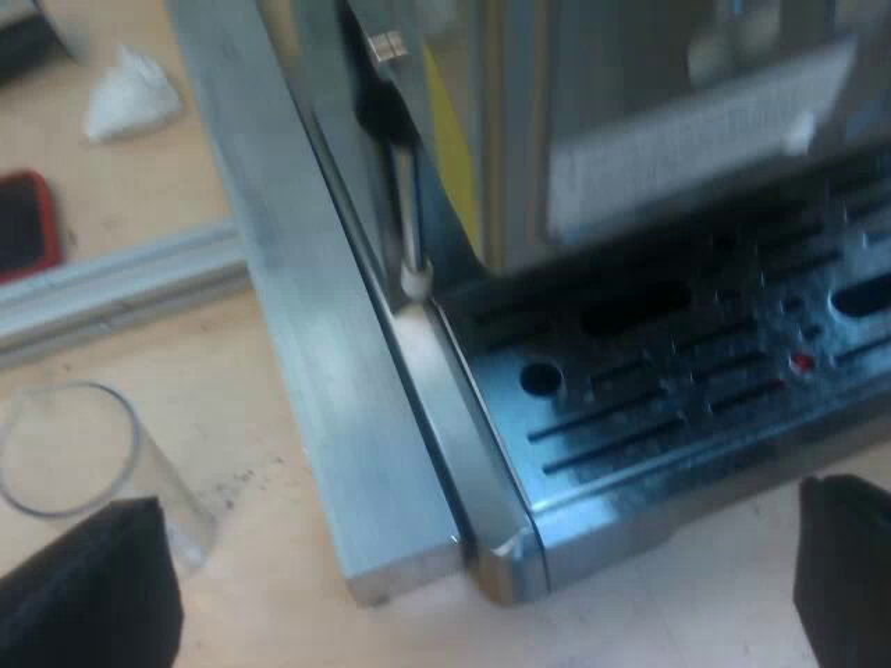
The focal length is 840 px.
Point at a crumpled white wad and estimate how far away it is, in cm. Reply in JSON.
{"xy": [128, 95], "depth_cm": 50.8}
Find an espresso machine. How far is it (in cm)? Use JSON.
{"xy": [670, 125], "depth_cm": 18.2}
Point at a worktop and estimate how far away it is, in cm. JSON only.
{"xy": [209, 459], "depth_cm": 42.2}
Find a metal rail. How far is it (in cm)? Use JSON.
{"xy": [306, 320], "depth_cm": 39.8}
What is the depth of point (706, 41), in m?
0.17
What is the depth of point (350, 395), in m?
0.38
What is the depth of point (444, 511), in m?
0.35
